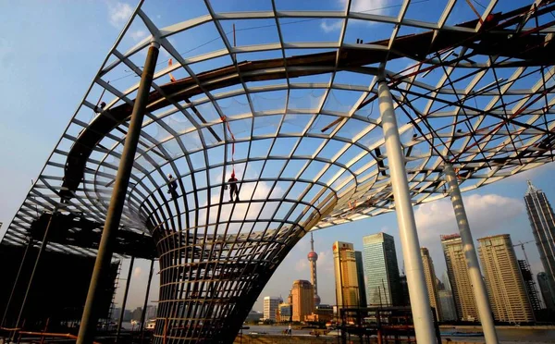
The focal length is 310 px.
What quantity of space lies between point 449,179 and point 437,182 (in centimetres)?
503

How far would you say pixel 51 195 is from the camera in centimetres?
2730

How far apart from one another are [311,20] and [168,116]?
339 inches

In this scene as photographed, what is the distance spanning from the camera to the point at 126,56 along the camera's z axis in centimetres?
1245

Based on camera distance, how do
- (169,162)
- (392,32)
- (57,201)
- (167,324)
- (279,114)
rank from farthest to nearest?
(57,201) > (167,324) > (169,162) > (279,114) > (392,32)

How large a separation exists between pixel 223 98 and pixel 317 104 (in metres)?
4.77

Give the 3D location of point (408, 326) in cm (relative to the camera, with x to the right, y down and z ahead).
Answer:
(1066, 1262, 2488)

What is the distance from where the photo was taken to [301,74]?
13.6 m

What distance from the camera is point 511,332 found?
246ft

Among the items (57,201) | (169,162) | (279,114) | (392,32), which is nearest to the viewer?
(392,32)

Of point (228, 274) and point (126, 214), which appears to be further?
point (126, 214)

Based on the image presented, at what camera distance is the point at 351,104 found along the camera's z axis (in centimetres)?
1611

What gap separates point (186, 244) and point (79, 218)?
60.9 feet

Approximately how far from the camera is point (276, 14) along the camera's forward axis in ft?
36.1

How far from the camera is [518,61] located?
51.9 feet

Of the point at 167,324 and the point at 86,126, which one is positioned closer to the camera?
the point at 86,126

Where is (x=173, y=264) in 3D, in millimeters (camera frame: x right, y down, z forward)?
(-8143, 7202, 23906)

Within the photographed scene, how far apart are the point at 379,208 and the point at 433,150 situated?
37.2 ft

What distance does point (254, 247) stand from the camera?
24234mm

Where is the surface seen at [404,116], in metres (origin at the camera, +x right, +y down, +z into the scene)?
(7.70, -3.39, 18.50)

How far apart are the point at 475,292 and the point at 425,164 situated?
31.3ft

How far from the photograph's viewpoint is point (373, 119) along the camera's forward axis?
55.7ft

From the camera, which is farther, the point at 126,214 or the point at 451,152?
the point at 126,214
